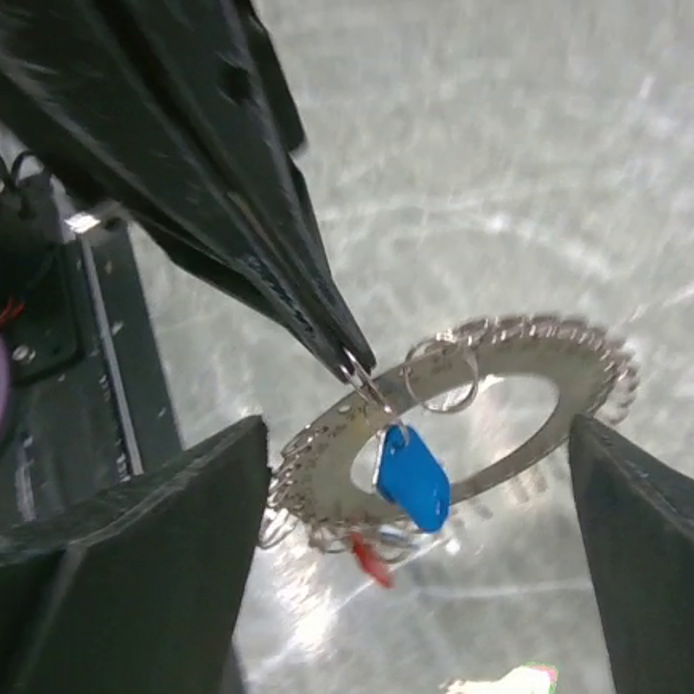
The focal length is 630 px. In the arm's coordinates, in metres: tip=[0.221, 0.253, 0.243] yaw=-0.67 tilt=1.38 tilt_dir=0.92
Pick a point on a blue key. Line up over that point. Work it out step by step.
Blue key: at (414, 483)
Going straight down, the gripper lands at: (445, 504)
Offset right in the picture ≈ -0.009 m
Offset up in the picture ≈ 0.003 m
Picture right, in the arm's axes = (cos(yaw), sin(yaw)) = (cos(-0.67), sin(-0.67)) = (0.784, -0.621)
Picture up, in the arm's axes = (-sin(yaw), cos(yaw)) = (0.621, 0.784)
Move = offset right · picture right + offset up · picture up = -0.009 · (0.784, -0.621) + 0.003 · (0.621, 0.784) = (-0.005, 0.008) m
Target = tip + move = (0.221, 0.253) + (-0.005, 0.008) = (0.216, 0.261) m
Distance to move = √((-0.005)² + 0.008²) = 0.009 m
Lined up already (within 0.02 m)? 0.009 < 0.02, so yes
